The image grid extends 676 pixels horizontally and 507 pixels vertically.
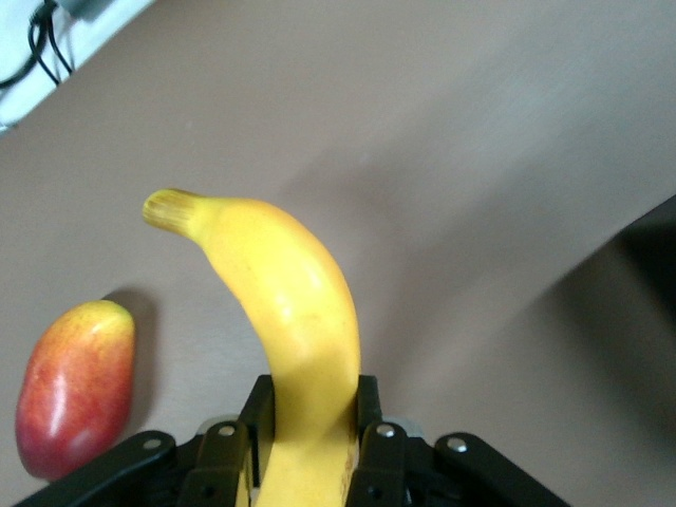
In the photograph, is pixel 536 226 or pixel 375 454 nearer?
pixel 375 454

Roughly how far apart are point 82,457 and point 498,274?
29.7 centimetres

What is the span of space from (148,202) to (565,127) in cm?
26.3

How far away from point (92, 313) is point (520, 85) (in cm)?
32.0

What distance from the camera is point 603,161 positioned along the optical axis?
0.895ft

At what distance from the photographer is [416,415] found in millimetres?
286

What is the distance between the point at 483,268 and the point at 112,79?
0.989 feet

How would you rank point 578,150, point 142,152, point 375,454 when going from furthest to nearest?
point 142,152, point 578,150, point 375,454

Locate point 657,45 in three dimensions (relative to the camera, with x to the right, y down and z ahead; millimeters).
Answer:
(209, -140, 269)

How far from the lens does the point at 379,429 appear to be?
0.12 meters

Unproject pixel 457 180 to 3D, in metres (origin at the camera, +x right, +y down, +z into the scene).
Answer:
(0.080, -0.053, 0.280)

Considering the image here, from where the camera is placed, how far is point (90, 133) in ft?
0.99

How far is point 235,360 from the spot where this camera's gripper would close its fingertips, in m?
0.15

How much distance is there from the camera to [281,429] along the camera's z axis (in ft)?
0.47

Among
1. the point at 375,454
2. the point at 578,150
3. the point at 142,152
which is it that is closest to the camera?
the point at 375,454

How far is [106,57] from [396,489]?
1.135 ft

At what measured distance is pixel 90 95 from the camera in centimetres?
30.2

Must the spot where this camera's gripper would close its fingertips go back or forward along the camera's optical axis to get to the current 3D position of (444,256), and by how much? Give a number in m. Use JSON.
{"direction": "forward", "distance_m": 0.118}

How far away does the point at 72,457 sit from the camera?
0.26 meters

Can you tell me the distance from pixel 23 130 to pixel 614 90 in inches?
16.71

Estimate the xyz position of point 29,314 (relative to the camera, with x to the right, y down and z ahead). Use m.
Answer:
(-0.237, 0.043, 0.307)

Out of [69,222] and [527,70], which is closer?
[527,70]

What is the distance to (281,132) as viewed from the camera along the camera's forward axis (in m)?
0.29

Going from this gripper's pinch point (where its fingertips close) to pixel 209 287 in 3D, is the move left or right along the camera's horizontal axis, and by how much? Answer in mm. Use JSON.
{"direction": "left", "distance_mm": 85}

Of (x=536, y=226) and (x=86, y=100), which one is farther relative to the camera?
(x=86, y=100)

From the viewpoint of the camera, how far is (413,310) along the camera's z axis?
0.28 meters

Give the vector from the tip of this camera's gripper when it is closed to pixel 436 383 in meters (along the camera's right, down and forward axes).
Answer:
(0.077, 0.025, 0.120)
